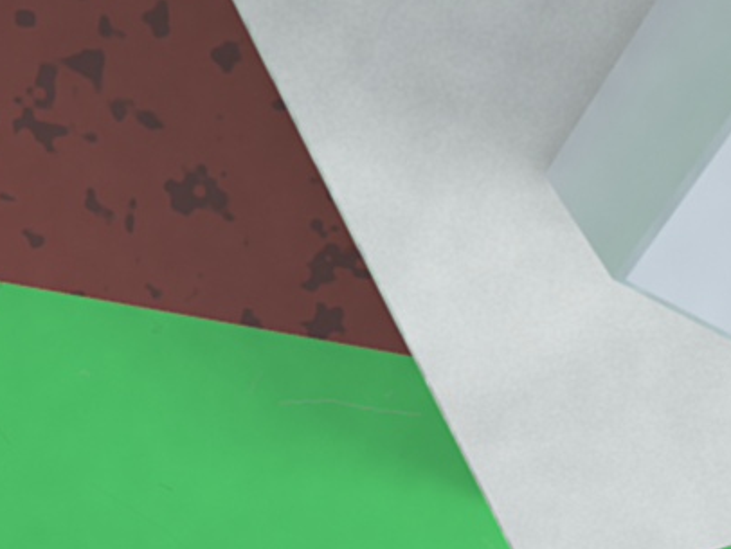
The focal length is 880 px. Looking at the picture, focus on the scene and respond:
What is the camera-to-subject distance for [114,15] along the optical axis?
0.582 feet

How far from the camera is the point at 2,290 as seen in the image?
7.95 inches

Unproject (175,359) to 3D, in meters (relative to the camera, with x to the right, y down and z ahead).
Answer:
(-0.046, 0.020, 0.209)

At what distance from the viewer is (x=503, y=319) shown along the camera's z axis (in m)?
0.165

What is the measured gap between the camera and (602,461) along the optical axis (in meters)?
0.178

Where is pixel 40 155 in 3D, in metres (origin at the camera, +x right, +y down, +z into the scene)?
(-0.069, -0.025, 0.188)

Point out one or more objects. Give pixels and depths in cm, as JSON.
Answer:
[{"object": "box", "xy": [474, 240], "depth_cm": 15.9}]

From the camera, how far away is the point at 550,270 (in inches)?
6.35

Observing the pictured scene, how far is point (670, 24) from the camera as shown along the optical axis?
0.434 feet

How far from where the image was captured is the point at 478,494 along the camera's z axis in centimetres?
22.5

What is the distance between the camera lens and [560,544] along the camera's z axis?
186 millimetres
